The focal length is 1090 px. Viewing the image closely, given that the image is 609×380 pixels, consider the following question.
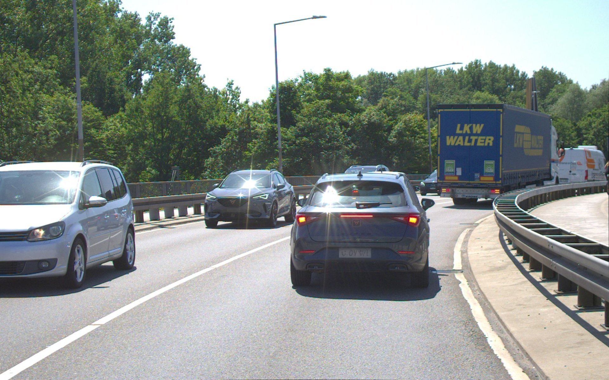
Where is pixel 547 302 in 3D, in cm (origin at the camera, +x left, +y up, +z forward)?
(-257, -122, 1141)

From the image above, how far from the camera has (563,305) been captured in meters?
11.0

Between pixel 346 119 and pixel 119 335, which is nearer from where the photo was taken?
pixel 119 335

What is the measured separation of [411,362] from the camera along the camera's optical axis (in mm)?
8633

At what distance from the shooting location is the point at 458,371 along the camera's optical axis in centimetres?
825

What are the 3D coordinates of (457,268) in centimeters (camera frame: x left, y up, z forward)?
(-235, -124, 1652)

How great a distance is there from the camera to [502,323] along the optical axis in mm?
10512

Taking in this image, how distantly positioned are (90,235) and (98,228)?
0.92 feet

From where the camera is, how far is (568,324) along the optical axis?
9773mm

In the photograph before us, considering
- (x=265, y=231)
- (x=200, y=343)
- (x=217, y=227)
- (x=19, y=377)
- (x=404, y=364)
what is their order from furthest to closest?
(x=217, y=227)
(x=265, y=231)
(x=200, y=343)
(x=404, y=364)
(x=19, y=377)

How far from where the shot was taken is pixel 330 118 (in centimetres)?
7491

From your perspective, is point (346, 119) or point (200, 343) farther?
point (346, 119)

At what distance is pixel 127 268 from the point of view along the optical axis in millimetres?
16563

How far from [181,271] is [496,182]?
2742 cm

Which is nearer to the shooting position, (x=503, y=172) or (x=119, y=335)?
(x=119, y=335)

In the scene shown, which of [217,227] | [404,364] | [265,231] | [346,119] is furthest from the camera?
[346,119]

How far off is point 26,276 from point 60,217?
0.84 metres

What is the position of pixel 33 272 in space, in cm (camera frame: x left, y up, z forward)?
(333, -106, 1346)

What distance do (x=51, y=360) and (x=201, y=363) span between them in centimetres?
120

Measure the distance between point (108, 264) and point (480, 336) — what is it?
6.68 metres

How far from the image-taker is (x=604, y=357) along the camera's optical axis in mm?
8103

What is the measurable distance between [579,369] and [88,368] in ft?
11.9

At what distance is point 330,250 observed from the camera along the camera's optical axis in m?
12.5
